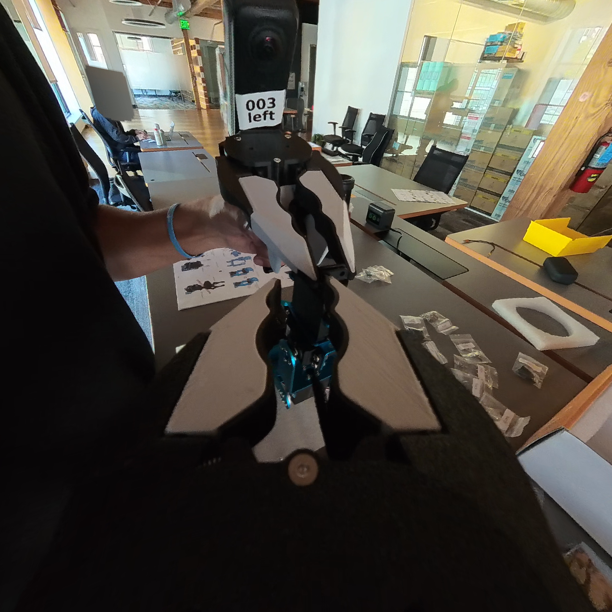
1. Please determine how far apart the spot at <544, 260> and the spot at <9, 64> are. Give it in millimetres.
The straight-line distance between the spot at <544, 260> and the spot at <9, 64> is 1632 millimetres.
2. Am I right that the spot at <496, 149> is closer to the camera than the spot at <544, 260>, or not? True or false?
False
3. The spot at <582, 515> is how far from the camera? Give it in millimetres.
The distance between the lens and the spot at <582, 515> is 257 millimetres.
4. How far is the spot at <496, 149> to the spot at <522, 79>? Give it in millimetres.
A straight line from the spot at <496, 149> to the spot at <522, 79> would be 729 millimetres long.
5. Tell me how far into the scene the spot at <522, 79> sits, measured from the camera. Give it in millimetres.
The estimated depth of the spot at <522, 79> from the camera is 3136 millimetres.
6. What's the z-distance of the spot at <513, 282> from the camera? Give it in millimetres.
The z-distance from the camera to the spot at <513, 282> is 598 millimetres.
